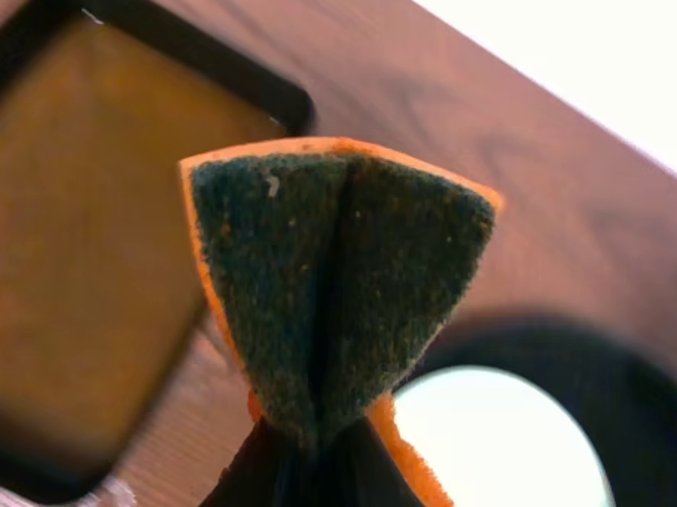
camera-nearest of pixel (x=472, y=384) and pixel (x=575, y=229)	pixel (x=472, y=384)
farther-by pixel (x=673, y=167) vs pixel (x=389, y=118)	78 mm
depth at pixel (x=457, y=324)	342 mm
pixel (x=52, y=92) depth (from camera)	300 mm
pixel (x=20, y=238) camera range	268 mm
